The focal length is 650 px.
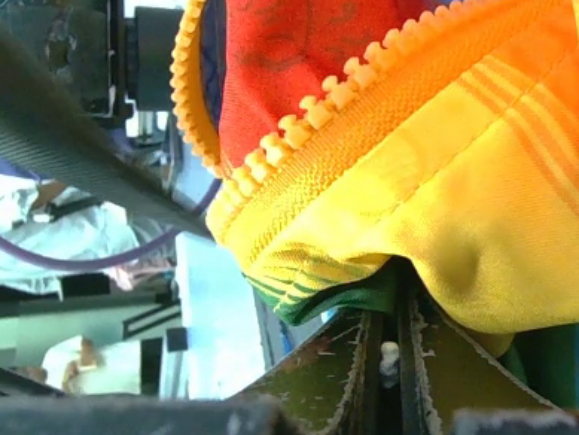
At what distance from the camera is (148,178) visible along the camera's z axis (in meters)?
0.167

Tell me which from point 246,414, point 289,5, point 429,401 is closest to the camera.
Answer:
point 246,414

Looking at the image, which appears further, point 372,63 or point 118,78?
point 118,78

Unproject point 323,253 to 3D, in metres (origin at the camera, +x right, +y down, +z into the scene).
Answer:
(0.005, 0.005, 0.097)

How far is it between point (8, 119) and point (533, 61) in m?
0.121

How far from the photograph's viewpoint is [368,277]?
0.108 metres

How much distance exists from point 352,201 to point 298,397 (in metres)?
0.026

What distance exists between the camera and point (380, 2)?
0.331 feet

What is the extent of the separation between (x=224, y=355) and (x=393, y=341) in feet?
1.457

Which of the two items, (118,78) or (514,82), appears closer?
(514,82)

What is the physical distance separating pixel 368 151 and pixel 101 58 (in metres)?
0.314

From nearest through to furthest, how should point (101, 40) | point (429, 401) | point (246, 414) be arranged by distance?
point (246, 414), point (429, 401), point (101, 40)

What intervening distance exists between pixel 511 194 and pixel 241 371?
405mm

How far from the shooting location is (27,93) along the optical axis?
0.513ft

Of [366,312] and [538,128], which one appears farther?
[366,312]

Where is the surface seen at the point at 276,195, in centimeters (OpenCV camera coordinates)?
(-0.1, -0.3, 9.3)

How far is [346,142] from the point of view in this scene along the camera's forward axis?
87mm

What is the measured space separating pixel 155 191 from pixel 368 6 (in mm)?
85

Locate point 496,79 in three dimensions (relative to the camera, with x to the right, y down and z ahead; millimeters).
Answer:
(27, -18, 80)

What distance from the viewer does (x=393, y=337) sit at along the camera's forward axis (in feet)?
0.340

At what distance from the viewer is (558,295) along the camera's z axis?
8.5cm

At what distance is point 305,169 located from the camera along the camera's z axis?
90 mm

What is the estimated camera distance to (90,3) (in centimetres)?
36.1
